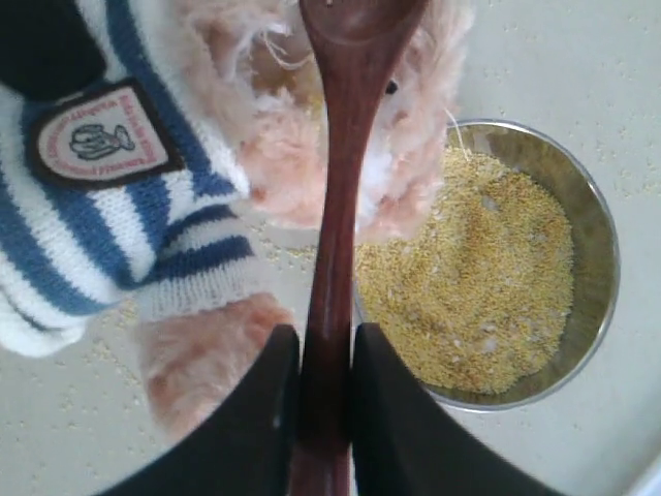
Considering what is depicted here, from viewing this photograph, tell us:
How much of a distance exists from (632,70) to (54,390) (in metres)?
0.397

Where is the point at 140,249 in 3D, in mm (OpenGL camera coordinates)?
(-55, -7, -149)

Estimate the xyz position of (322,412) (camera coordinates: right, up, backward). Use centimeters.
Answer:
(-0.1, -3.6, -9.9)

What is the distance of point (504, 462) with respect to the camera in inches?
2.70

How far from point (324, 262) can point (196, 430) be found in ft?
0.143

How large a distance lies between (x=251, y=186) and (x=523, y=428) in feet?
0.785

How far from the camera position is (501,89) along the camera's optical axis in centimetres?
32.4

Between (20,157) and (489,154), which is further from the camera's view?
(489,154)

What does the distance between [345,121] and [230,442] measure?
0.074m

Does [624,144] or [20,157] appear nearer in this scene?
[20,157]

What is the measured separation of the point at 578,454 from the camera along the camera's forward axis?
0.310 meters

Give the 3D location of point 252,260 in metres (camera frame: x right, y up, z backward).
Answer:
(-0.025, -0.011, -0.168)

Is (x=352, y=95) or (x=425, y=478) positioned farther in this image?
(x=352, y=95)

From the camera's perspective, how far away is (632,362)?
322 millimetres

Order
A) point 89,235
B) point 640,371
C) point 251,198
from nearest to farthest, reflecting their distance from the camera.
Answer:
point 89,235
point 251,198
point 640,371

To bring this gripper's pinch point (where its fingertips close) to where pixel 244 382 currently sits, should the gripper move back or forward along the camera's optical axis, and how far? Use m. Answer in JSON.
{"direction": "back", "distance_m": 0.031}

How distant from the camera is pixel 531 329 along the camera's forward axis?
0.860 feet

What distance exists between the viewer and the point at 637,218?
1.088 ft

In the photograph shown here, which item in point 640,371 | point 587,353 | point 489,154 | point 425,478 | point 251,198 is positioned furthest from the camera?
point 640,371

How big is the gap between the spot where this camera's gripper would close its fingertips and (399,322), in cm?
13.6

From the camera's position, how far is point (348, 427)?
101 millimetres

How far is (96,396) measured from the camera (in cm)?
26.2

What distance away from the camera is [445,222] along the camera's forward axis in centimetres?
26.7

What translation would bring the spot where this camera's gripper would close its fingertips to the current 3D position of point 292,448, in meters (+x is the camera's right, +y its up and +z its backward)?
(-0.006, -0.010, 0.023)

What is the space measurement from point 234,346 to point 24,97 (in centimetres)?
8.7

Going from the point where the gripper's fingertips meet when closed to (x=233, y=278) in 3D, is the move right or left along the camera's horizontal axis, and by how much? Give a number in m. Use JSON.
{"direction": "left", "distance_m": 0.029}

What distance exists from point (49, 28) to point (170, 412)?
4.33 inches
